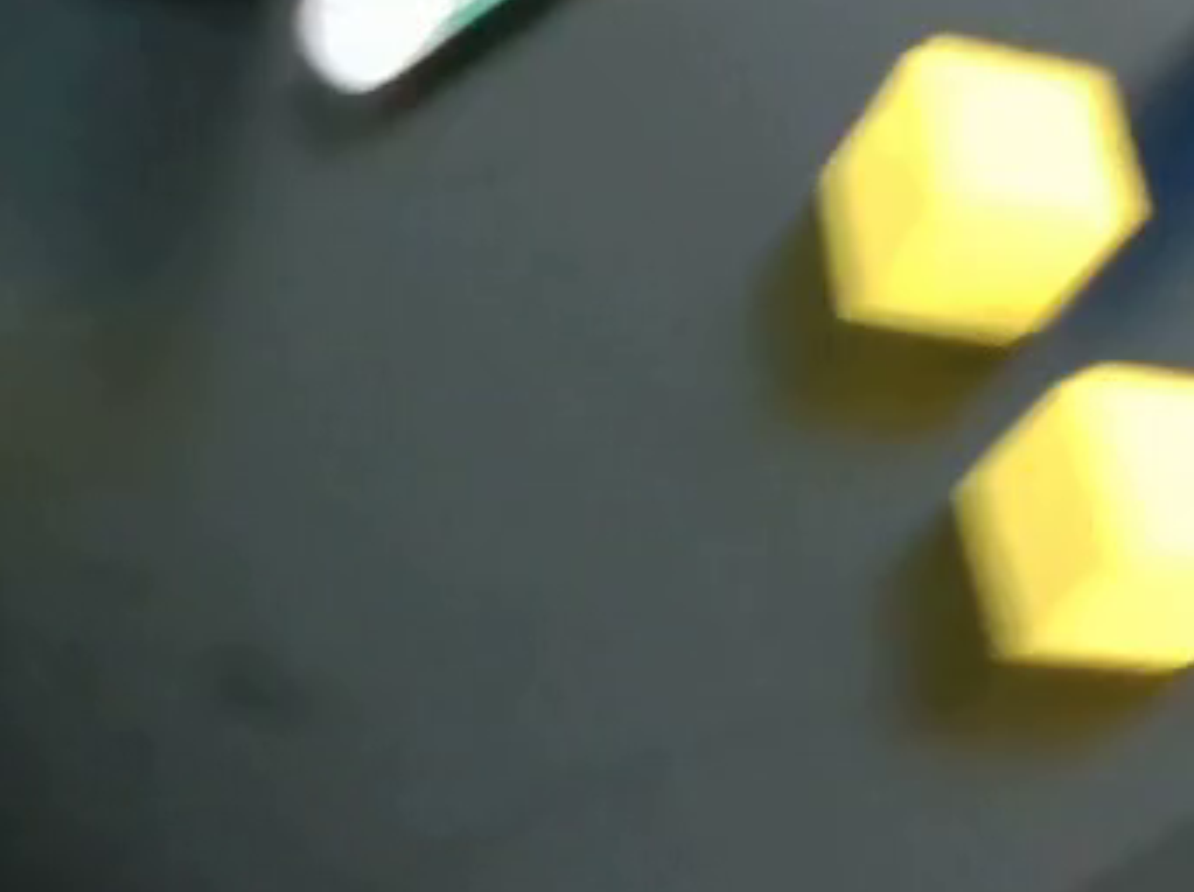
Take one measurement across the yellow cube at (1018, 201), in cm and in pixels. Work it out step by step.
Actual size ≈ 5.9 cm
Endpoints: (832, 164), (1138, 226)
Size in pixels = √((1138 − 832)² + (226 − 164)²) = 312 px
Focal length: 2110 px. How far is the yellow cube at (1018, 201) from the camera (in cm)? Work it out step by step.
Depth = focal length × actual size / size in pixels = 2110 × 5.9 / 312 = 39.9 cm
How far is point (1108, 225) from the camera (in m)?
0.387
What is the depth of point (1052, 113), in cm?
39.5
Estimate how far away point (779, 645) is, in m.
0.362
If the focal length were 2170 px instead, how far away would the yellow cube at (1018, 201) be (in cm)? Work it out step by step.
Depth = focal length × actual size / size in pixels = 2170 × 5.9 / 312 = 41.0 cm
